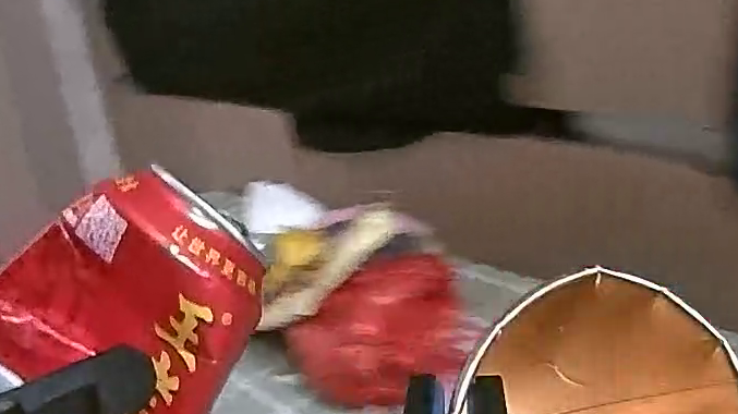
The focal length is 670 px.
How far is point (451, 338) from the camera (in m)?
0.394
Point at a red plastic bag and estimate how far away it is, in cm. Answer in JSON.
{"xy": [394, 324], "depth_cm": 38.9}
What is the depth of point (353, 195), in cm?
63.3
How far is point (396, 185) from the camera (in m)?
0.588
